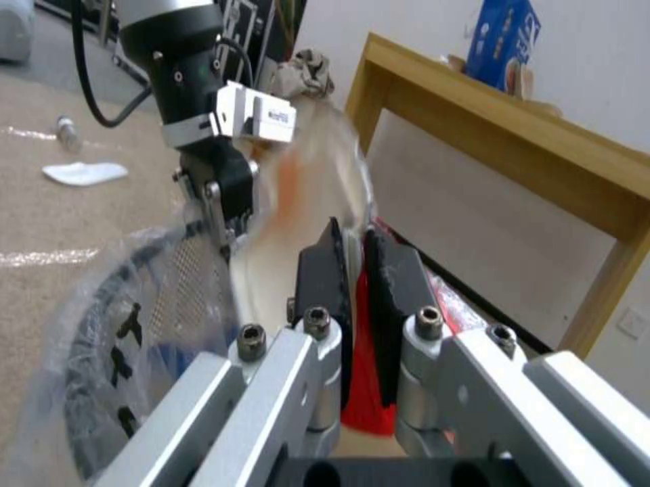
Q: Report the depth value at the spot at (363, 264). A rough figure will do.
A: 0.12 m
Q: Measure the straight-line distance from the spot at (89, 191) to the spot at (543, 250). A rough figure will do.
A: 1.69 m
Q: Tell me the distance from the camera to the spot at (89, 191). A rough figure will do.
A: 0.94 m
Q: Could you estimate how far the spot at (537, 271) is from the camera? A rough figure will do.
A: 1.44 m
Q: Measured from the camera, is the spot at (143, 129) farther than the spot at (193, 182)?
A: yes
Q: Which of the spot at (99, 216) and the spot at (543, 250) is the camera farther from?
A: the spot at (543, 250)
